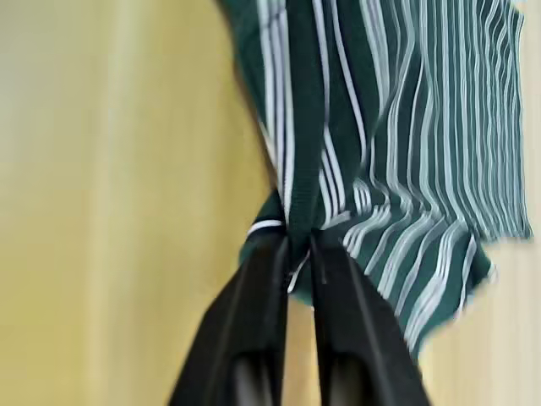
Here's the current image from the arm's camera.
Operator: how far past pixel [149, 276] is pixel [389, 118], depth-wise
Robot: 5.9 cm
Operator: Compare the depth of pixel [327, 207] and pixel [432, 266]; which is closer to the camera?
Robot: Pixel [327, 207]
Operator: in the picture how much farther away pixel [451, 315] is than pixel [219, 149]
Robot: 7.6 cm
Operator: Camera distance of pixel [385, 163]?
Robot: 15.9 cm
